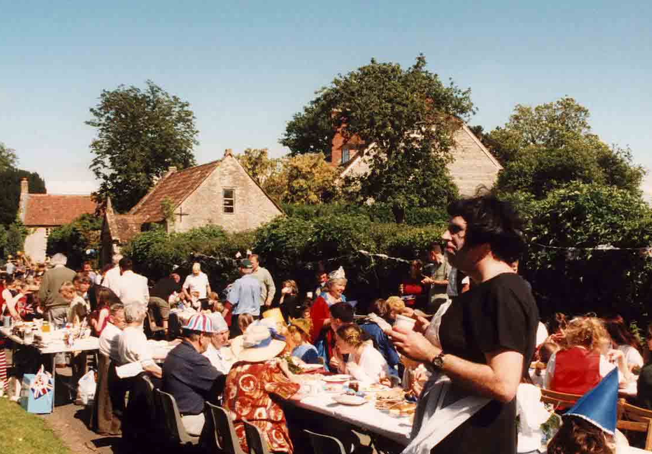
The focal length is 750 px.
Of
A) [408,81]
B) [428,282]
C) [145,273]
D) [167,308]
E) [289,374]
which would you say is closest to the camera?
[289,374]

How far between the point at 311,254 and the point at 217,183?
17726mm

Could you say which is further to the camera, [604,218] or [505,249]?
[604,218]

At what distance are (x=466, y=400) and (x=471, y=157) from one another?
43.3m

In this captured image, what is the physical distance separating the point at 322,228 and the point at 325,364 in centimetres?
981

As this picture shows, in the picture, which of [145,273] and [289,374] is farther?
[145,273]

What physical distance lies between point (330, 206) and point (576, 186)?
2588 centimetres

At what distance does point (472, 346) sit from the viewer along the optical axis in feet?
8.92

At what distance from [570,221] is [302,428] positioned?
247 inches

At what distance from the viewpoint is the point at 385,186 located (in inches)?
1398

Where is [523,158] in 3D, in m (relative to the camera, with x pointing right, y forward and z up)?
(13.08, 48.68, 4.55)

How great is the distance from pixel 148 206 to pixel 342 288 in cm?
3029

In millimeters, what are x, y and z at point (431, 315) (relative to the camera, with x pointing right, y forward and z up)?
(1607, 11289, -1351)

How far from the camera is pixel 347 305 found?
28.2ft

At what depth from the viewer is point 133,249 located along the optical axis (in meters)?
31.2

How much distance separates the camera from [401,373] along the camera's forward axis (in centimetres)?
886

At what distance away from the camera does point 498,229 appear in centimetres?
284

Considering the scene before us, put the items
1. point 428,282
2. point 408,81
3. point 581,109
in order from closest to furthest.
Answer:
point 428,282 < point 408,81 < point 581,109

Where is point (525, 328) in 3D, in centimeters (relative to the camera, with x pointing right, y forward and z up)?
(72, 266, -37)

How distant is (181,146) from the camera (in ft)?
129

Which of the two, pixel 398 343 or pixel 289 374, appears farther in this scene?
pixel 289 374

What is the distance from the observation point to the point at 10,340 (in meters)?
12.6

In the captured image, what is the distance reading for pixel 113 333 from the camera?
8381mm
